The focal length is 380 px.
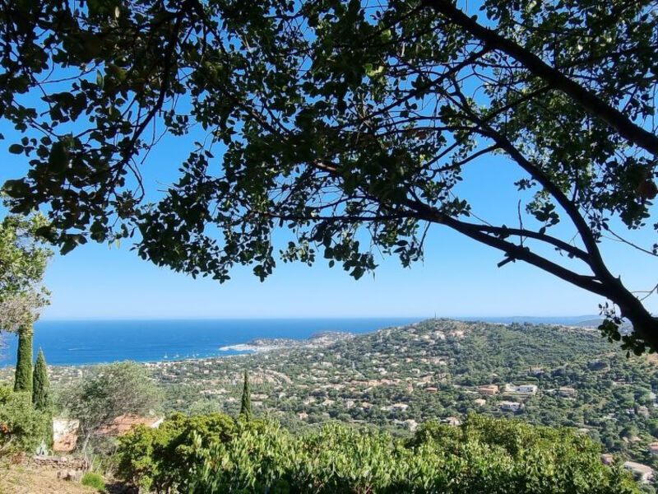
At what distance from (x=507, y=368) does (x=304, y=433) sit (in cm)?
4127

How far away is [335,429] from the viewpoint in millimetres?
5559

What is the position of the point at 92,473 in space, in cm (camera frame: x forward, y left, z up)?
(977, 603, -575)

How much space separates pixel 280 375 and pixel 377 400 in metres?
26.4

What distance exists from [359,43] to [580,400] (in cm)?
2970

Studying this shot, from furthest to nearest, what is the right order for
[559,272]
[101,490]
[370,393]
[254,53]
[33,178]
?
[370,393] → [101,490] → [254,53] → [559,272] → [33,178]

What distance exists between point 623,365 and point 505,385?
31.5ft

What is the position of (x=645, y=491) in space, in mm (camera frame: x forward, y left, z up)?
(7051, -5814, -4498)

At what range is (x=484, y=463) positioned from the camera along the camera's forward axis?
14.5 ft

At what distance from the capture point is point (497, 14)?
3488mm

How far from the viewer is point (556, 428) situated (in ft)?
41.0

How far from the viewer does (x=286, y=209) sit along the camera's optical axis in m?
3.62

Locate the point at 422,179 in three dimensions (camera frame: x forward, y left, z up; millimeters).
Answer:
(3098, -754, 548)

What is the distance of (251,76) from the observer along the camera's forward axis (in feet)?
10.1

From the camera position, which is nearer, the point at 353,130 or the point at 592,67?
the point at 353,130

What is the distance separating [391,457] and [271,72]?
13.6ft

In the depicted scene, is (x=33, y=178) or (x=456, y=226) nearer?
(x=33, y=178)

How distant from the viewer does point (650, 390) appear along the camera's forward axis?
2161cm

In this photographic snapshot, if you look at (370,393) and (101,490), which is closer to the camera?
(101,490)

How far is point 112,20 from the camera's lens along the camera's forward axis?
7.00 ft

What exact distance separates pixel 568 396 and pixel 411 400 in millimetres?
12773

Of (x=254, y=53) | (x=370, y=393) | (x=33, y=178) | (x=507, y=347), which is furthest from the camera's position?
(x=507, y=347)

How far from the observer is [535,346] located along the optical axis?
44.5 m
